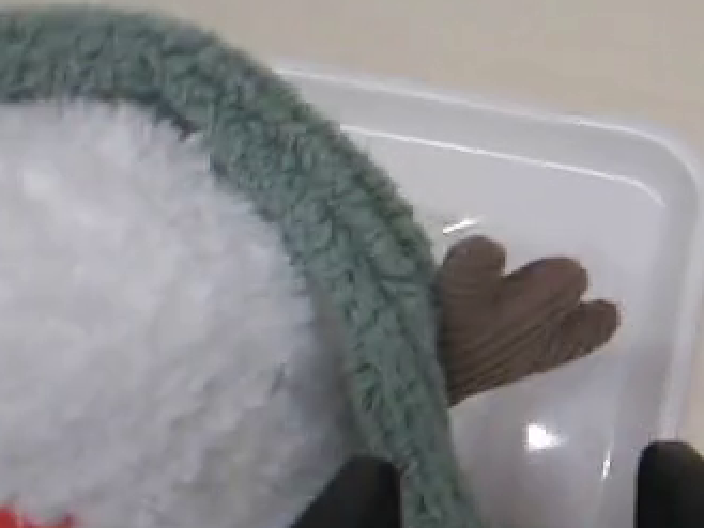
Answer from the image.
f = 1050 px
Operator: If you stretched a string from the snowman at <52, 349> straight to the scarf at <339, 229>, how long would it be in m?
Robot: Approximately 0.056 m.
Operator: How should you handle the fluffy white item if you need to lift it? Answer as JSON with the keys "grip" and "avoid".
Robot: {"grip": "gentle but firm squeeze on the soft body", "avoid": "pulling on the brown part that sticks out"}
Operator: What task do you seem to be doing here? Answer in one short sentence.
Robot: You seem to be picking up a soft plush toy from a white tray or placing it there.
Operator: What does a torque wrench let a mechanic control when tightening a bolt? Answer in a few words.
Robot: How tightly it is turned
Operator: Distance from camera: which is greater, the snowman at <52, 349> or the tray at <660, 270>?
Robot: The tray.
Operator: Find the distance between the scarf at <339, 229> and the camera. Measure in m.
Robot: Approximately 0.208 m.
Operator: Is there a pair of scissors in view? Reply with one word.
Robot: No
